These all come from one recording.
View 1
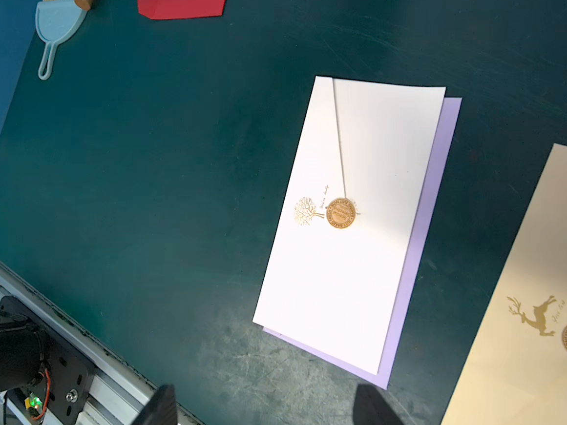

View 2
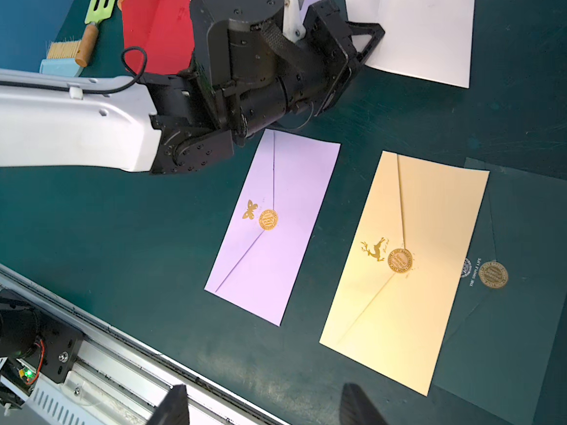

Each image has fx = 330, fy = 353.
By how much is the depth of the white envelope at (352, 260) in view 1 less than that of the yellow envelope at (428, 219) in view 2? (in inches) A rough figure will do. 3 in
